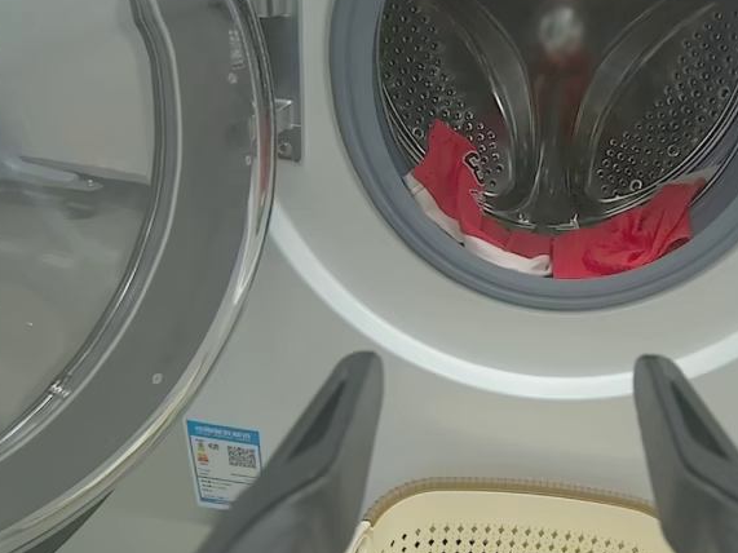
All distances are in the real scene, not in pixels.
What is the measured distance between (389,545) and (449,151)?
0.32 m

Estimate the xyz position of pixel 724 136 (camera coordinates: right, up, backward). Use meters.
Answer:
(0.232, 0.095, -0.383)

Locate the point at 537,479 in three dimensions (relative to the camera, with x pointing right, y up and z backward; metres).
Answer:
(0.139, -0.171, -0.507)

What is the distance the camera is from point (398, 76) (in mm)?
425

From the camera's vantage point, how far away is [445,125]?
46.2 cm

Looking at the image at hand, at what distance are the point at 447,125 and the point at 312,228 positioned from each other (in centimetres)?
12.1

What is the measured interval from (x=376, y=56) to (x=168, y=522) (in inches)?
18.14

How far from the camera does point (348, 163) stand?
430 mm

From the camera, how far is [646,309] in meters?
0.43

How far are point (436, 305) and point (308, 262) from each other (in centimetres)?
9.4

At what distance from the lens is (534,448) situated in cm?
49.1

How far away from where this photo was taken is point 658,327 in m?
0.44

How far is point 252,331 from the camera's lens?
471mm

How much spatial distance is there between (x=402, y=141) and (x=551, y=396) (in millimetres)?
219

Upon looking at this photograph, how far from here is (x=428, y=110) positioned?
1.482 ft

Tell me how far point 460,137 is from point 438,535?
0.32 meters

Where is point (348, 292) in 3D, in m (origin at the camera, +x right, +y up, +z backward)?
(-0.013, -0.012, -0.470)

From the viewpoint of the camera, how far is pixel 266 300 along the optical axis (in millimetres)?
459
